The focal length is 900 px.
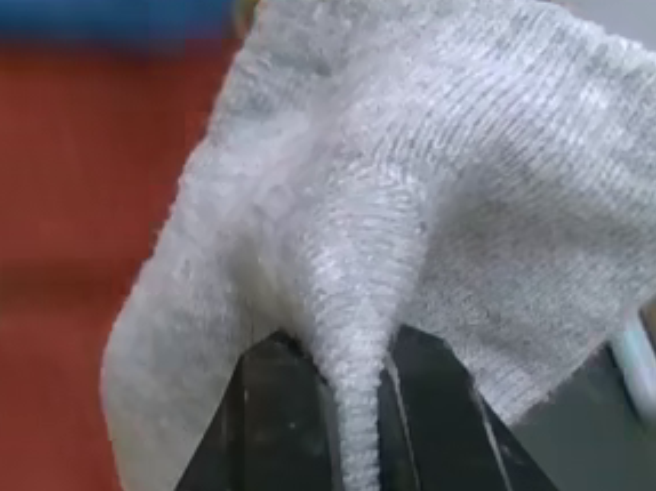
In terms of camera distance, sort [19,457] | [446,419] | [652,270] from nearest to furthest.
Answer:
[446,419], [652,270], [19,457]

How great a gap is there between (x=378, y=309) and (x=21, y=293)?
186 mm

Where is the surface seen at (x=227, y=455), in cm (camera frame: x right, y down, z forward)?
(-0.8, 1.7, 7.0)

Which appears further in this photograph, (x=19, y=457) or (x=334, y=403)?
(x=19, y=457)

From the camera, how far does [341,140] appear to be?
97 mm

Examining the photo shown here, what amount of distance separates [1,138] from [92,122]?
2.9cm

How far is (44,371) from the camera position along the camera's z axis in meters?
0.237

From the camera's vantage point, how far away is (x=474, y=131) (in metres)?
0.094

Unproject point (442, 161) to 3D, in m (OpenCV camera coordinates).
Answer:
(0.012, -0.009, 0.094)

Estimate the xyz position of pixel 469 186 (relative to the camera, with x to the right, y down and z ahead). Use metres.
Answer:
(0.015, -0.006, 0.096)

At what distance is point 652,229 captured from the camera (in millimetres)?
98

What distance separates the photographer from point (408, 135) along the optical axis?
0.094 meters

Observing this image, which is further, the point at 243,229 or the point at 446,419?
the point at 243,229

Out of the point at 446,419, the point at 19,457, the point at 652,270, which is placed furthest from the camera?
the point at 19,457

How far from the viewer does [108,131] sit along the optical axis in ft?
0.898

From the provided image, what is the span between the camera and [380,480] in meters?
0.073

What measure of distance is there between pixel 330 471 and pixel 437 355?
0.77 inches

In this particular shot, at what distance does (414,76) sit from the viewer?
0.098 metres

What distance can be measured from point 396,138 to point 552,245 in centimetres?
2.1

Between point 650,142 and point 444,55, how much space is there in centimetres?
2.4

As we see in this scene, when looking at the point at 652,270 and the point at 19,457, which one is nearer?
the point at 652,270

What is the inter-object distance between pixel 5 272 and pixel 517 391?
17.7cm

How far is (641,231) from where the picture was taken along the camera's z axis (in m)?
0.098
